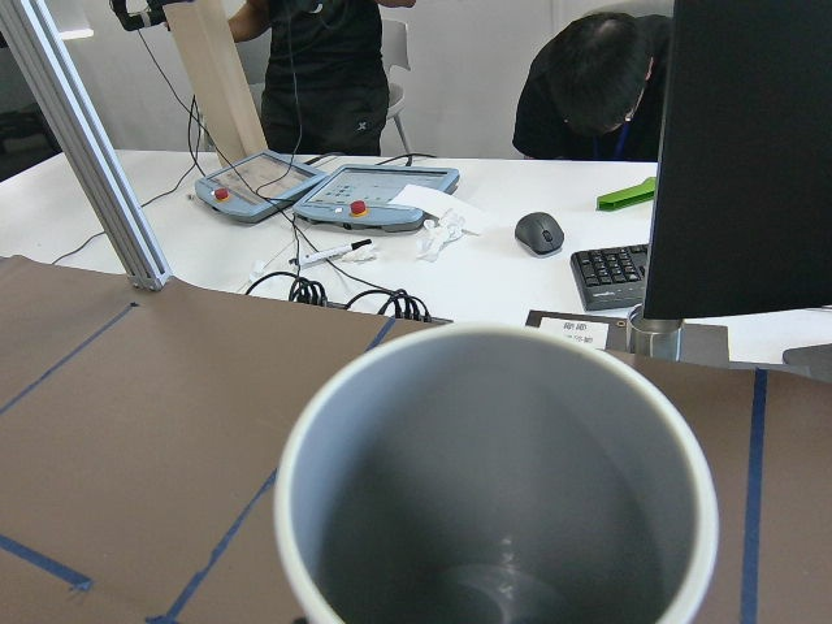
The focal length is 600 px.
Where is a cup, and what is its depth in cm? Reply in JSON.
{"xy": [484, 473], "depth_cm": 15.8}
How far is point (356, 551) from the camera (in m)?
0.14
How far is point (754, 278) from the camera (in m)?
0.58
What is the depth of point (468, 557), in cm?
17.1
